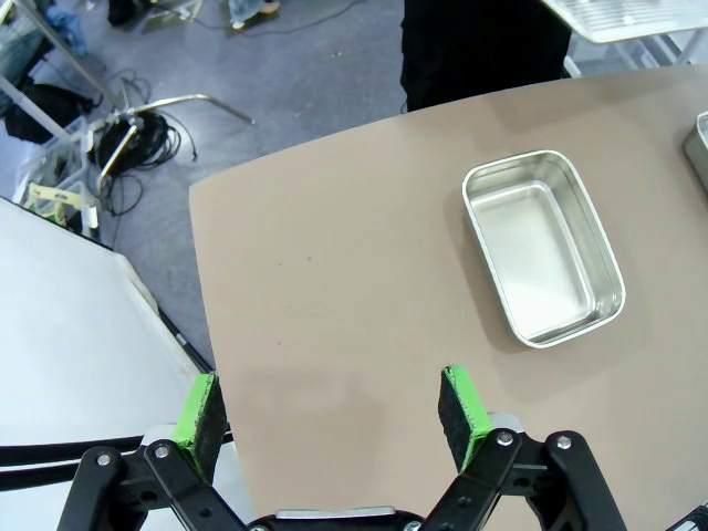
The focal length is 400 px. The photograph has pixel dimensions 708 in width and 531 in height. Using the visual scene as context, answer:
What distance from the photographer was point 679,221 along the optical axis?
1.227 ft

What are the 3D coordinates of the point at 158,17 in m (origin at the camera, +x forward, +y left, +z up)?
(1.871, 1.114, 1.532)

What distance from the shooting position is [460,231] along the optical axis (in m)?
0.412

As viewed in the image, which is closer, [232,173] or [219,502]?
[219,502]

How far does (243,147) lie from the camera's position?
151.4 cm

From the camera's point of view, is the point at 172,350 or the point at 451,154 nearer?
the point at 451,154

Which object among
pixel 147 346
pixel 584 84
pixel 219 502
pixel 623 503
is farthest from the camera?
pixel 147 346

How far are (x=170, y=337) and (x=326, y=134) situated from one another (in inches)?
37.19

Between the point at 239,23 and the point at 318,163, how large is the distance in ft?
5.732

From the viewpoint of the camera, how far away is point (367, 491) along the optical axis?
36.6cm

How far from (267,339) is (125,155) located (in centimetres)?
155.8

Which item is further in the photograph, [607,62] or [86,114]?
[86,114]

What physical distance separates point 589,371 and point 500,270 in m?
0.145

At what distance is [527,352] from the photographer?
1.227 ft

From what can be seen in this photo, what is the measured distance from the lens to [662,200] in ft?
1.258

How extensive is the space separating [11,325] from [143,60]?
69.76 inches

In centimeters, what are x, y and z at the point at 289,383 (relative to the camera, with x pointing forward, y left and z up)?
(40.2, 5.8, -11.3)

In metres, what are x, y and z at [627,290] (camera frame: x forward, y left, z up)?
(0.370, -0.313, -0.018)

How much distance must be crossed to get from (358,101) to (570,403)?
55.00 inches

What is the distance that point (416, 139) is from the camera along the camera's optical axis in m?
0.445

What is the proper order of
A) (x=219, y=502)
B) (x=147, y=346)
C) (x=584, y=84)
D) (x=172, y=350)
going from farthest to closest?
(x=172, y=350), (x=147, y=346), (x=584, y=84), (x=219, y=502)

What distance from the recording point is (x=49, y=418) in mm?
556

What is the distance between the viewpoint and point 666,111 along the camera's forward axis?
1.334 ft
